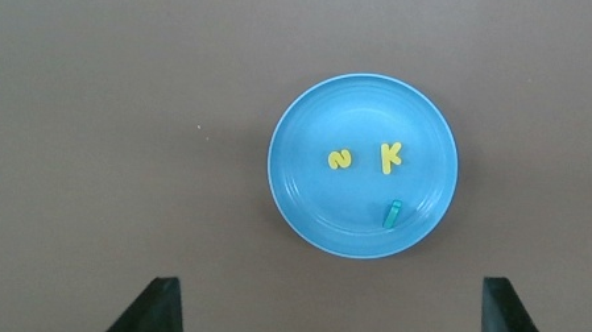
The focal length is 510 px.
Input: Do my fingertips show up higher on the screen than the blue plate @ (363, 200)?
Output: no
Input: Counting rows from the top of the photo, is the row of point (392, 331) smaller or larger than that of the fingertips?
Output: larger
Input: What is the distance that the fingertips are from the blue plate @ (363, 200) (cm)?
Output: around 39.7 cm
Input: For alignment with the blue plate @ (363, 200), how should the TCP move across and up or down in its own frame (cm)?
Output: 0.7 cm right and 8.7 cm down
